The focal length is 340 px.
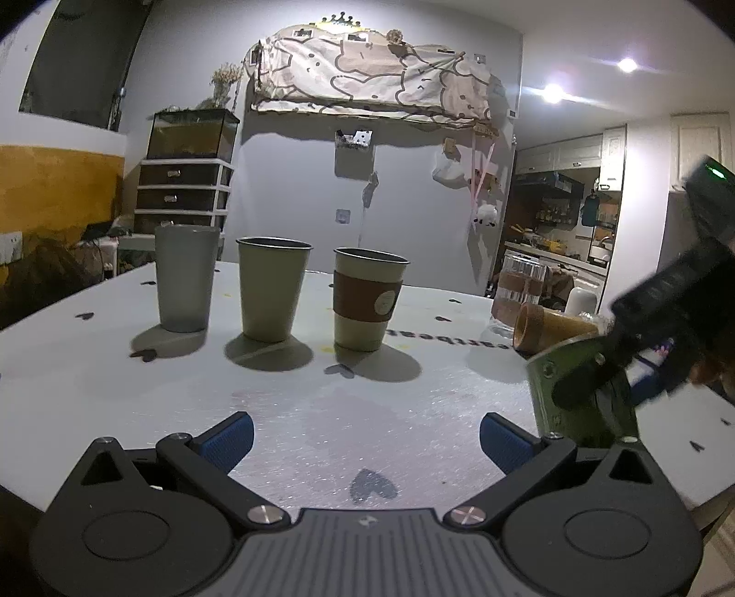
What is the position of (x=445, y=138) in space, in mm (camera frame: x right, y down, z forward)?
(314, -783, 1178)

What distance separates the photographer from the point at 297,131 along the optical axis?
1.133m

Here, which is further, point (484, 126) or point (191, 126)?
point (484, 126)

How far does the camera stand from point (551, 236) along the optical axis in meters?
3.095

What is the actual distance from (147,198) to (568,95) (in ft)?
7.614

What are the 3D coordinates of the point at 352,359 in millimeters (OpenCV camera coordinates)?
(-15, 25, 352)

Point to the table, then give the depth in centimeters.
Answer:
(322, 413), 25.1 centimeters

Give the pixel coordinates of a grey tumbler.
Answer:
[186, 278]

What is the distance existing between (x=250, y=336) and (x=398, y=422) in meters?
0.192

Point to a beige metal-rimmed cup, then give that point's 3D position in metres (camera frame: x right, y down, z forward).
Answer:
[272, 290], at (-0.094, -0.045, 0.333)

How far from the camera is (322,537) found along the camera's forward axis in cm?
5.4

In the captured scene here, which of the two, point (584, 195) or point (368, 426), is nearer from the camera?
point (368, 426)

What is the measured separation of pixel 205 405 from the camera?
0.752 ft

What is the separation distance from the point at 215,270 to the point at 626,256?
218.0cm

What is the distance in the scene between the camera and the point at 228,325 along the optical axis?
38.1 centimetres

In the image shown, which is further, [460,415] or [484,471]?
[460,415]

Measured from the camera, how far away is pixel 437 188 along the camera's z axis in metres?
1.259

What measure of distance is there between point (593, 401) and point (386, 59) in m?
1.419

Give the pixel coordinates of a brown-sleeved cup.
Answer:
[368, 299]

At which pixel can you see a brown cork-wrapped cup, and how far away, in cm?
(549,329), 42.2 cm

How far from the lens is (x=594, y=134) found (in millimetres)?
1840

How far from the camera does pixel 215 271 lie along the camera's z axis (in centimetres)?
63.6
